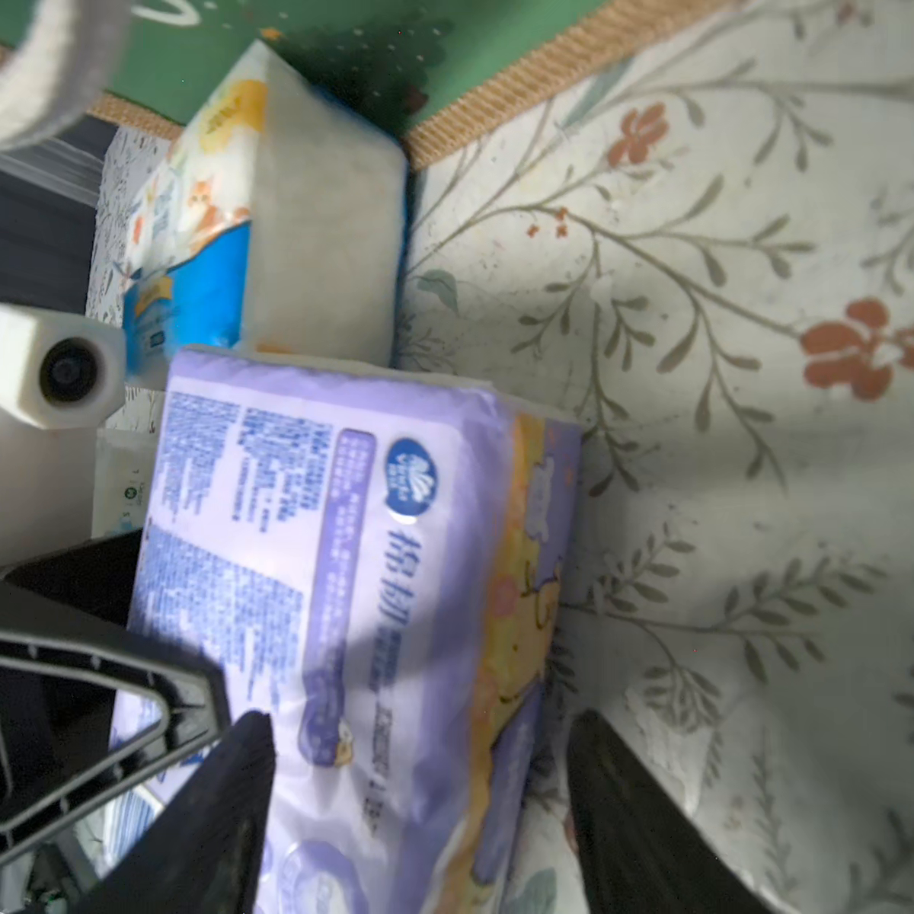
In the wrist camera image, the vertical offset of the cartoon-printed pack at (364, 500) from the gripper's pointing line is 34 mm up.
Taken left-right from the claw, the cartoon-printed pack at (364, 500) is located 13 mm left.
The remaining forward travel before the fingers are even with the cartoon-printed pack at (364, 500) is 24 mm.
